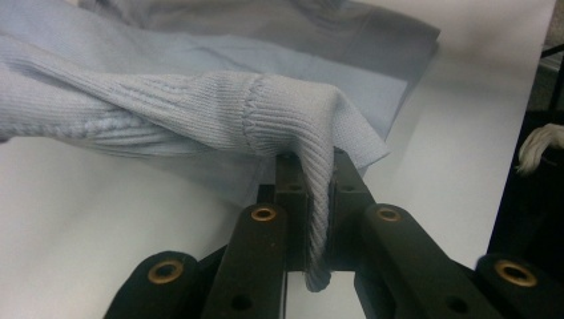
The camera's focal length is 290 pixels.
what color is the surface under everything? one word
White
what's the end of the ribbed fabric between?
the black gripper fingers
Which one is deeper in the image, the surface at column 431, row 125 or the knit @ column 200, row 113?
The surface at column 431, row 125.
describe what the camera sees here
A black gripper with brass-colored fittings holds a pale blue-grey ribbed cloth above a white surface, with more smooth greyish fabric lying behind it.
